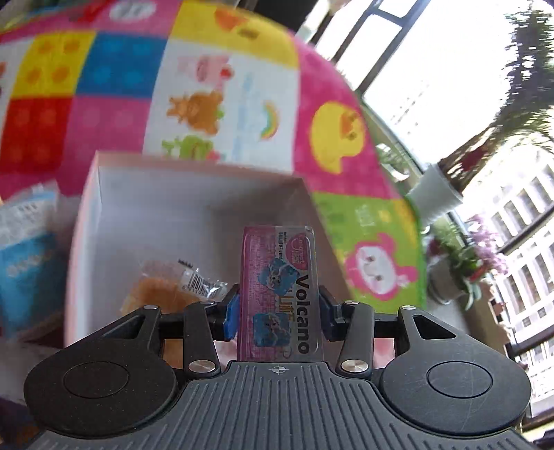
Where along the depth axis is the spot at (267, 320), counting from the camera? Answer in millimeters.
109 millimeters
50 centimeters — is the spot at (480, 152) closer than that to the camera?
no
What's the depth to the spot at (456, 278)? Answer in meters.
1.172 meters
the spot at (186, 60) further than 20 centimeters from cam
yes
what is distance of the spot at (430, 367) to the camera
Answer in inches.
2.1 inches
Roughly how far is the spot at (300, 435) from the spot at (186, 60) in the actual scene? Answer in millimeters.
350 millimeters
